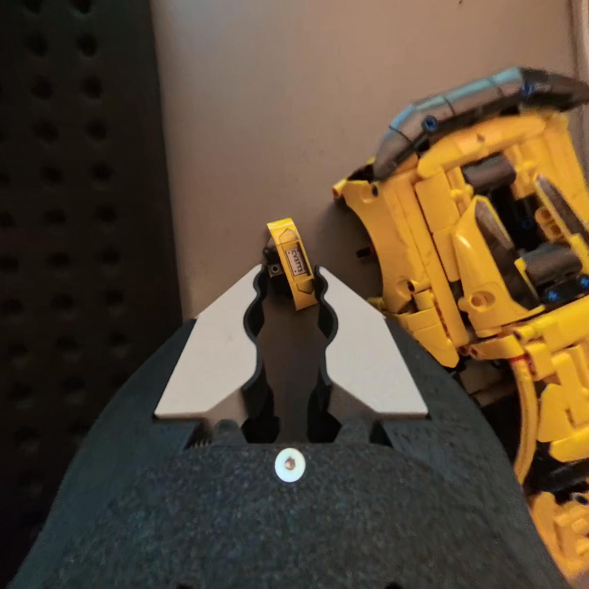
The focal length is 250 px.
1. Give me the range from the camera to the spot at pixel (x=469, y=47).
about 6.6 inches
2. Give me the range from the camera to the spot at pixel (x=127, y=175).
about 5.1 inches
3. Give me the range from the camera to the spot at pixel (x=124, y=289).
about 5.1 inches
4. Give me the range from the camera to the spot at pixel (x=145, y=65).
about 5.4 inches
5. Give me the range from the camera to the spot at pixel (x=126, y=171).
about 5.1 inches
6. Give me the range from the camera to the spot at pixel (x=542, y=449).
about 4.1 inches
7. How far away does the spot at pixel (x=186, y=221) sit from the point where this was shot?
about 5.9 inches
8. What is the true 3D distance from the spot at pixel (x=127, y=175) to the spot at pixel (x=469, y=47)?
about 9.2 inches
